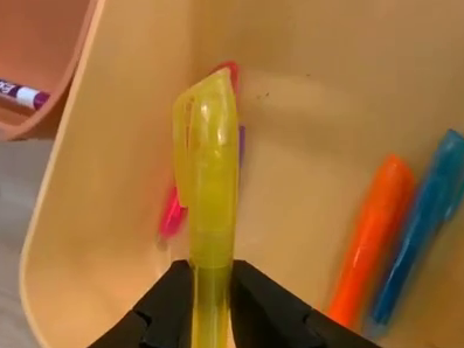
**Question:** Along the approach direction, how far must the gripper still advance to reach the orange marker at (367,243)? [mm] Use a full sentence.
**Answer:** Projected onto the approach axis, the distance from the fingertips to the orange marker at (367,243) comes to 46 mm.

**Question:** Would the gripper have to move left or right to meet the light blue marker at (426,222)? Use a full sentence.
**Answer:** Relative to my fingers, the light blue marker at (426,222) is on my right.

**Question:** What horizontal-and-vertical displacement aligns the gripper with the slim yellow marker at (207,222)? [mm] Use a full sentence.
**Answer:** Aiming the tool tip at the slim yellow marker at (207,222) without moving forward requires 3 mm left and 20 mm up.

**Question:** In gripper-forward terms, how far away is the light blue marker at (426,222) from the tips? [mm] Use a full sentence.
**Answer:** Projected onto the approach axis, the distance from the fingertips to the light blue marker at (426,222) comes to 42 mm.

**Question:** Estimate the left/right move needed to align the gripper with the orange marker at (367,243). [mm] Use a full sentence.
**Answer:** The TCP must translate sideways to align with the orange marker at (367,243), by 68 mm right.

